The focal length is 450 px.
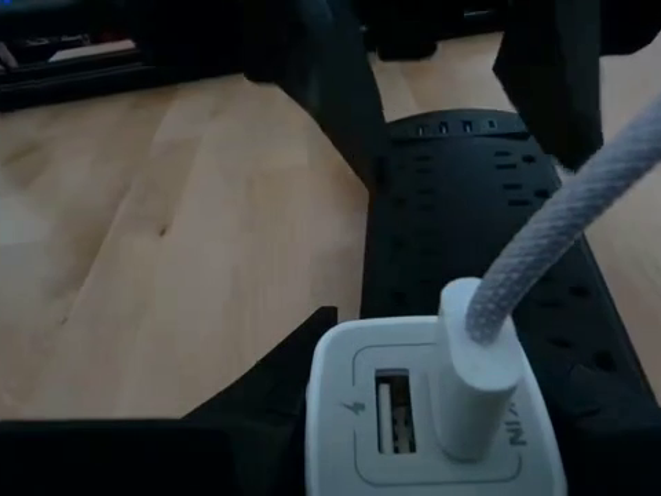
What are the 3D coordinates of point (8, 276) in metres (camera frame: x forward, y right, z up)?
(0.276, -0.192, -0.017)

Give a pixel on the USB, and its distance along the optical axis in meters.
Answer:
(616,172), 0.050 meters

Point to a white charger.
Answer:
[423,414]

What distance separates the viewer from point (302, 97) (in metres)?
0.132

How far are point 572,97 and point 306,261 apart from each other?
0.508 ft

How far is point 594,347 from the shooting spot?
14.5cm

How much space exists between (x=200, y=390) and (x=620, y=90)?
35.4cm

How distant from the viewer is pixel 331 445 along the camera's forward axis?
6.3 cm

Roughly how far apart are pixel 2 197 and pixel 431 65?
37.0cm

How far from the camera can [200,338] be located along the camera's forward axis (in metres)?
0.216

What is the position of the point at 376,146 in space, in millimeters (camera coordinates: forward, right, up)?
(112, 12, 26)

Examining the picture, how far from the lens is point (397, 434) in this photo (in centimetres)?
6.3

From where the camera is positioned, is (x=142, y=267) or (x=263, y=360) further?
(x=142, y=267)

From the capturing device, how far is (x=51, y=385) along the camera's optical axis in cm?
21.1

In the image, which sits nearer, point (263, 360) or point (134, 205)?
point (263, 360)

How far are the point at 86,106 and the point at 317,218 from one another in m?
0.330

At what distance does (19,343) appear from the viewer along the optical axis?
0.765ft

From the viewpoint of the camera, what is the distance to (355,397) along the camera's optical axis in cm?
6.7

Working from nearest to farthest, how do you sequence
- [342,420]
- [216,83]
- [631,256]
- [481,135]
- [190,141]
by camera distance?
1. [342,420]
2. [631,256]
3. [481,135]
4. [190,141]
5. [216,83]
